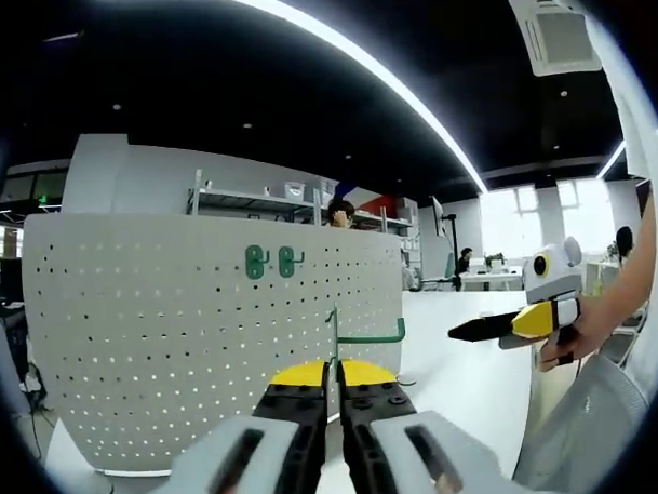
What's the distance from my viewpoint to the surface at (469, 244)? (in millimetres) 4921
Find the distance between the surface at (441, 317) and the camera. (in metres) 1.056
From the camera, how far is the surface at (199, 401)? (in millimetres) 210
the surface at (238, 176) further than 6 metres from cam no
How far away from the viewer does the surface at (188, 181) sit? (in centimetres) 232.0
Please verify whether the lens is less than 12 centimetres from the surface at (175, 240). no
